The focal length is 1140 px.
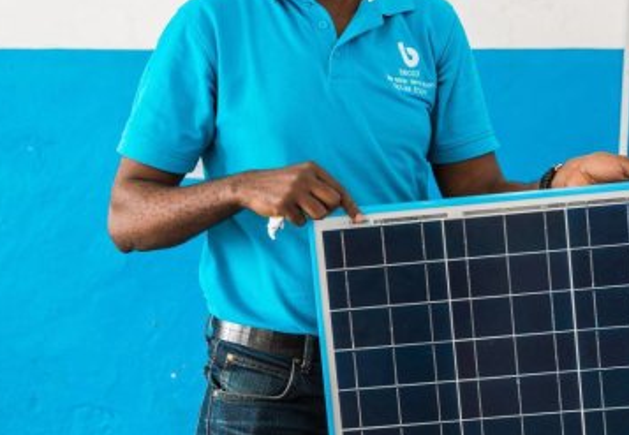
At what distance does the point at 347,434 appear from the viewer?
1574 mm

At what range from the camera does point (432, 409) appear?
157cm

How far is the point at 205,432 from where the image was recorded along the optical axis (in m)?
1.73

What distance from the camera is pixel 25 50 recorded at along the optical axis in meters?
2.83

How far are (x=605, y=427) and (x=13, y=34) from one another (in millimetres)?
1861

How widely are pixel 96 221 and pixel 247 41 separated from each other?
1.35 metres

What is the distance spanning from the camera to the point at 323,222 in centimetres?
151

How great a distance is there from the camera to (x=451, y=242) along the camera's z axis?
152cm

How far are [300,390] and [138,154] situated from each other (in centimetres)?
41

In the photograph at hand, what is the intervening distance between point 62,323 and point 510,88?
4.16 feet

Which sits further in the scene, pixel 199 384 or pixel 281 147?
pixel 199 384

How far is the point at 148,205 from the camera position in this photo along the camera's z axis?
5.26ft

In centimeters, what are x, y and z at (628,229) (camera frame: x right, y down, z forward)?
(42, 2, 150)

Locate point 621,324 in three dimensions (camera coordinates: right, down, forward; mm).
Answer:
(415, 146, 1535)

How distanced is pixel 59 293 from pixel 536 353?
1.67 metres

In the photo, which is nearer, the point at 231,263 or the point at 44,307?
the point at 231,263

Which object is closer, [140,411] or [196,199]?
[196,199]

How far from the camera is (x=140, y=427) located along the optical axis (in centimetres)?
297

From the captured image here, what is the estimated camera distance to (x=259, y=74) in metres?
1.63

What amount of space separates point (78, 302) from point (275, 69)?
146cm

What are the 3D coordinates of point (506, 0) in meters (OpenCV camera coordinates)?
(0.46, -0.52, 2.72)
